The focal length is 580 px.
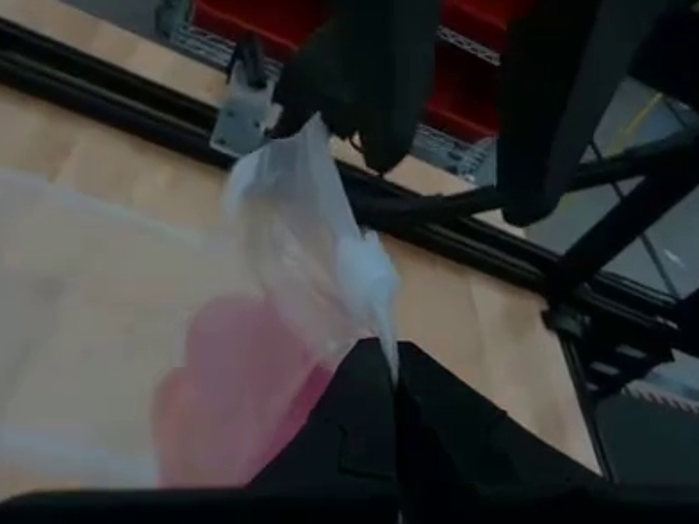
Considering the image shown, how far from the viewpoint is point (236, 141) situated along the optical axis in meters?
0.59

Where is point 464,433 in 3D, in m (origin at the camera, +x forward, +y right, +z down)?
(0.070, 0.014, 0.021)

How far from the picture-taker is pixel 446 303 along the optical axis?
24.23 inches

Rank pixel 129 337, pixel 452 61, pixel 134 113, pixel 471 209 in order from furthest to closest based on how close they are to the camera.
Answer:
pixel 452 61, pixel 471 209, pixel 134 113, pixel 129 337

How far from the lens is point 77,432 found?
1.158 ft

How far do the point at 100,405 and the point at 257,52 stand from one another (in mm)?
484

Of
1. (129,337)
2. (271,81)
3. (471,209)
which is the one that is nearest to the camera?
(129,337)

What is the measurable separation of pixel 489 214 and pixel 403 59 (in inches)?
27.18

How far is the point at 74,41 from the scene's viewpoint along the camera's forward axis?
609mm

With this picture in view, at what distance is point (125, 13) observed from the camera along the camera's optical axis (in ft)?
7.03

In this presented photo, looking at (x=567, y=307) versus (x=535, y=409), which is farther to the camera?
(x=567, y=307)

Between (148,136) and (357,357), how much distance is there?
52.2 centimetres

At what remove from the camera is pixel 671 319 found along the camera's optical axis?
0.79 metres

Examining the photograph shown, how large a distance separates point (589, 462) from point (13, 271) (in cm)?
52.8

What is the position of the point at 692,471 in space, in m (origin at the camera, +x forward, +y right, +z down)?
(1.880, 1.120, 0.684)

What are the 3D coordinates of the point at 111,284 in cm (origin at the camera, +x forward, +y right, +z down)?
(43.4, -18.0, 1.7)

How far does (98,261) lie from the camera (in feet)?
1.45

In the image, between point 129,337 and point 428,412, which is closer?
point 428,412

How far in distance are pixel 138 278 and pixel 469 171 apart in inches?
76.89

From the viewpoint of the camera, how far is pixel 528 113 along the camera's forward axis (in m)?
0.12

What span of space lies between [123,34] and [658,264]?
286.8 centimetres

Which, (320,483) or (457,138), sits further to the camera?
(457,138)

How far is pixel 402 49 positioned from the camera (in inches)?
4.03
